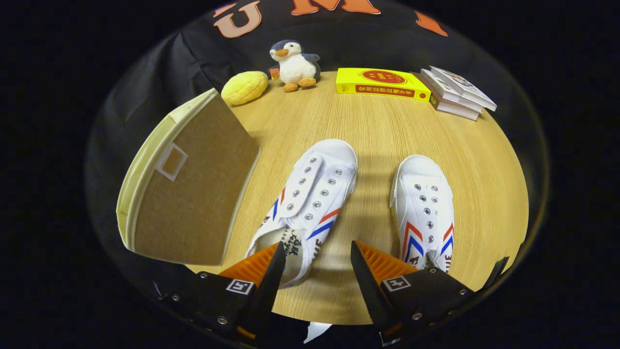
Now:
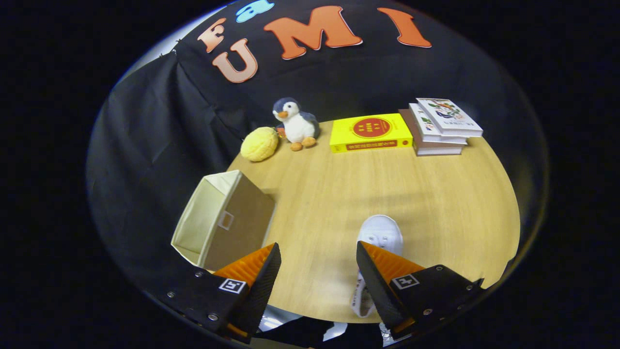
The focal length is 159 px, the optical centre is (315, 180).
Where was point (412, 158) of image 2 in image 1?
[432, 111]
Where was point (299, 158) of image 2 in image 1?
[293, 98]
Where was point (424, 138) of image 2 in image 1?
[444, 95]
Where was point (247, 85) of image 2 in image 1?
[242, 40]
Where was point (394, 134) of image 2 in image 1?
[411, 85]
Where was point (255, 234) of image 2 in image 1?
[225, 185]
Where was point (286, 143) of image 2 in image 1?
[278, 86]
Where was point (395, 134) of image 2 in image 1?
[412, 85]
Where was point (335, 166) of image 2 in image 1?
[343, 105]
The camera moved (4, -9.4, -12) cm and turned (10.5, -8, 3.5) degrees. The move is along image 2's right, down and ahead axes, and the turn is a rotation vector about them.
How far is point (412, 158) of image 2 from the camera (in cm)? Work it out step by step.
Match in image 1: (432, 111)
Lens distortion: too large to triangulate
Estimated depth ~ 38.6 cm
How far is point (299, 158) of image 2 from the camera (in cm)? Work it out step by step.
Match in image 1: (293, 98)
Lens distortion: too large to triangulate
Estimated depth ~ 56.0 cm
